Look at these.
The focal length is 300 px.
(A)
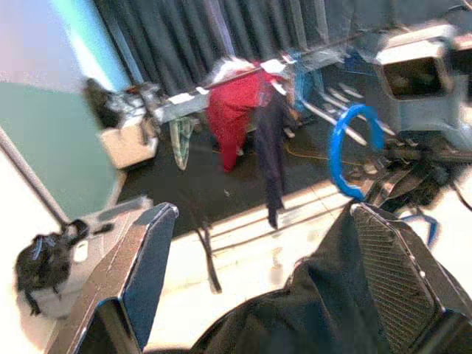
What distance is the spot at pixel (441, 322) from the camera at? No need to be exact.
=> 7 centimetres
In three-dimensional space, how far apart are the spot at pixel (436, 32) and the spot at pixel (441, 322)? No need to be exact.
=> 22 centimetres
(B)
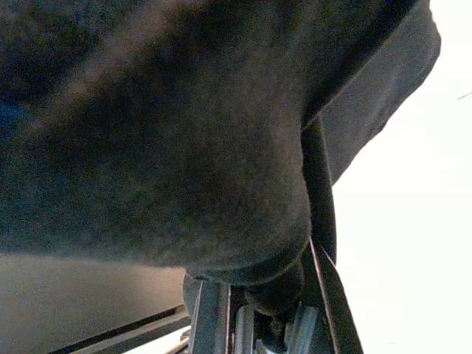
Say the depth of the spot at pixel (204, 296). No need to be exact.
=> 7 centimetres
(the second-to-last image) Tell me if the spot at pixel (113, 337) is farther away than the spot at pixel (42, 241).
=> no
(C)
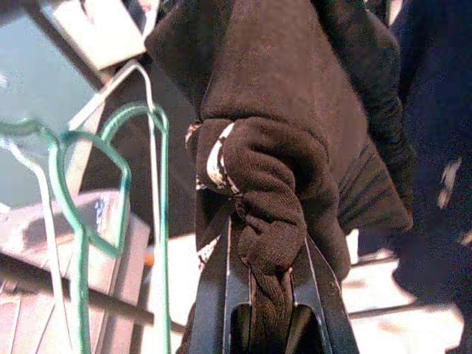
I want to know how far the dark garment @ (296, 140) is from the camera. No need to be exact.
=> 8 centimetres
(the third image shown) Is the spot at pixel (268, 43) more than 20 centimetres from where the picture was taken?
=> no
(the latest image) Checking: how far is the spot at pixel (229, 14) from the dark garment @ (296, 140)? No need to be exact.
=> 7 centimetres
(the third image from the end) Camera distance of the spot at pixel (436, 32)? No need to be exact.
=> 21 centimetres
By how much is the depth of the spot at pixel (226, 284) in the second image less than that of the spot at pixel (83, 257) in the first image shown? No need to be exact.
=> 88 centimetres
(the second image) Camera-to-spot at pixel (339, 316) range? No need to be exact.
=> 7 centimetres
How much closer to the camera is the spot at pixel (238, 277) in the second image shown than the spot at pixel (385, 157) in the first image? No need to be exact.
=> 19 centimetres
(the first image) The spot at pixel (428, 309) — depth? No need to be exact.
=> 7 centimetres
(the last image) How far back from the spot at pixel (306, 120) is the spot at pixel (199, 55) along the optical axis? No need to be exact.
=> 4 centimetres
